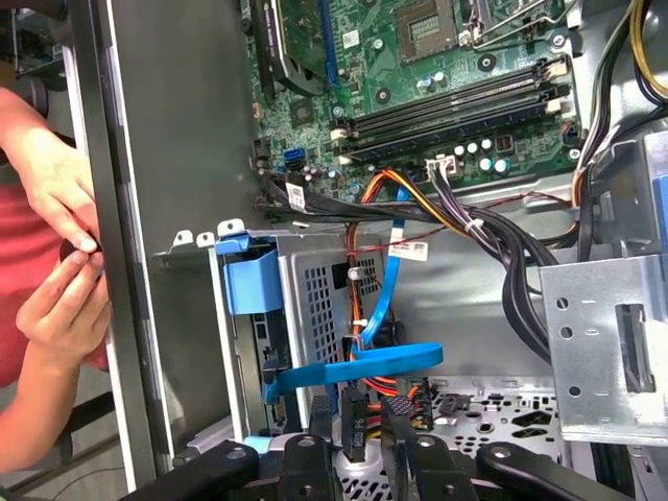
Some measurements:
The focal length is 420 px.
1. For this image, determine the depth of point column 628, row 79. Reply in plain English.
From the lens, point column 628, row 79 is about 24.9 cm away.
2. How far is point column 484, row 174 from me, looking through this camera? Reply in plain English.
Measured from the camera, point column 484, row 174 is 28.4 cm away.
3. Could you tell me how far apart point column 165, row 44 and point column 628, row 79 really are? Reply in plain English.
The Euclidean distance from point column 165, row 44 to point column 628, row 79 measures 29.4 cm.
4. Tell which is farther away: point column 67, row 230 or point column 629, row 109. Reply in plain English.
Out of point column 67, row 230 and point column 629, row 109, the one further from the camera is point column 67, row 230.
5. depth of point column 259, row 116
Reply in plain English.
Point column 259, row 116 appears at a camera distance of 36.4 cm.
